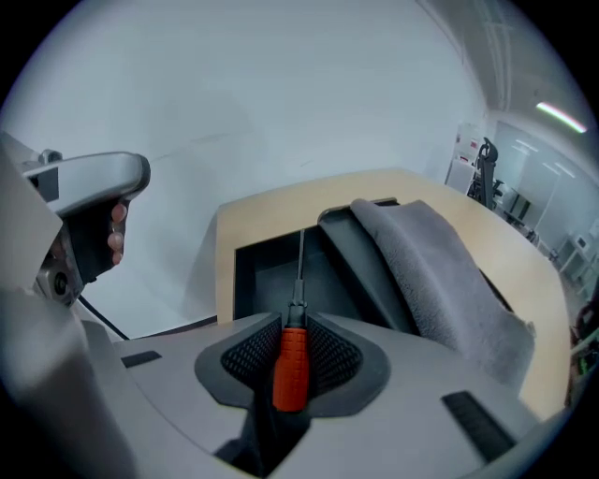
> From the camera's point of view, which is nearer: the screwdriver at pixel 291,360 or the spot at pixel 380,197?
screwdriver at pixel 291,360
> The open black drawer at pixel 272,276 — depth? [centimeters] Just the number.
19.5
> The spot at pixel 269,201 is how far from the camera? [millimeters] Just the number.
413
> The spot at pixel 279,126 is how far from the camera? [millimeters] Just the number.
381
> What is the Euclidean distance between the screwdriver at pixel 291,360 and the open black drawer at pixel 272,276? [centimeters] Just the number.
11.8
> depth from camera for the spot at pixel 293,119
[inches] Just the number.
15.0
